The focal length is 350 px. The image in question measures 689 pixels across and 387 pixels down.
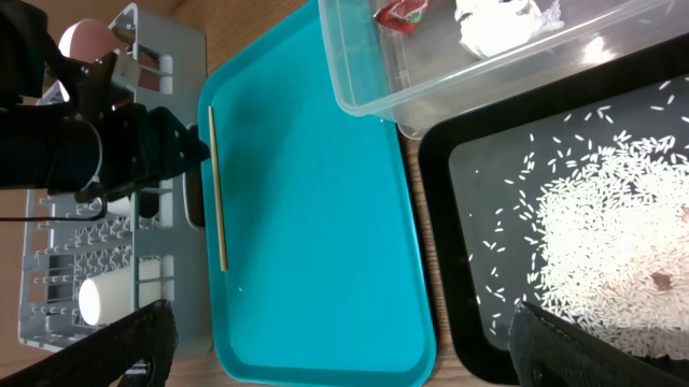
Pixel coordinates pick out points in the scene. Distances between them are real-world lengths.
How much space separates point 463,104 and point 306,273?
239 mm

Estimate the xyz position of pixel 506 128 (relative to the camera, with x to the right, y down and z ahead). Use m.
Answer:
(0.127, -0.049, 0.269)

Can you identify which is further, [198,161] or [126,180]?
[198,161]

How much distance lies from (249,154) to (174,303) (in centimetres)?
21.5

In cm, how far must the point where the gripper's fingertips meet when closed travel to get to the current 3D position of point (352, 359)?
27.1

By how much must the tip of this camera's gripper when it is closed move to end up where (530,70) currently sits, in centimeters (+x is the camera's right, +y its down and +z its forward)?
(10.9, -10.5, 10.6)

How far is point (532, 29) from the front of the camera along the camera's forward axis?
0.233m

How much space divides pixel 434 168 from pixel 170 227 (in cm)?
35.3

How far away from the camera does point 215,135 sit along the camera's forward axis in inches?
19.98

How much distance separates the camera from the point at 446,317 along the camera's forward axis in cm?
28.3

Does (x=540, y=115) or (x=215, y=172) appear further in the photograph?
(x=215, y=172)

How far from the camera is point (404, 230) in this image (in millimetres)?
316

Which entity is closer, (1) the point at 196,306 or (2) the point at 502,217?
(2) the point at 502,217

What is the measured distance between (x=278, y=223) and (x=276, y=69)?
0.195m

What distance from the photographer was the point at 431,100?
22.4cm

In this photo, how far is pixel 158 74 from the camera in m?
0.489

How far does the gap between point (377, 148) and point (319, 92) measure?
0.348 feet

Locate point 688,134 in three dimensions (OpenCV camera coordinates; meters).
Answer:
(0.209, -0.035, 0.209)

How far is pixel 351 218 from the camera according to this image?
35.2cm

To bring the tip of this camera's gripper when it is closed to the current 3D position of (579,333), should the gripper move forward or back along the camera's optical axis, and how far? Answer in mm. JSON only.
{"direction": "back", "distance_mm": 22}

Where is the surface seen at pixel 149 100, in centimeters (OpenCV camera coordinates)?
(-25.9, -12.4, 46.8)

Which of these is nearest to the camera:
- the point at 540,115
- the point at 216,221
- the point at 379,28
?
the point at 540,115

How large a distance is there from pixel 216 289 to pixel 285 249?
13.5 cm

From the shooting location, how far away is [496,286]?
10.44 inches

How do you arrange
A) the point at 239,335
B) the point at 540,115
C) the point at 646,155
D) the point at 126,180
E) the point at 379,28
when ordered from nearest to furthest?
1. the point at 646,155
2. the point at 540,115
3. the point at 126,180
4. the point at 379,28
5. the point at 239,335

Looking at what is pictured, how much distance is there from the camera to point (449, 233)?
0.280m

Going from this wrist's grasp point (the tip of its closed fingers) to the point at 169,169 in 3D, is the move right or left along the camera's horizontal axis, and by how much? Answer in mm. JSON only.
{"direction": "left", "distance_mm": 155}
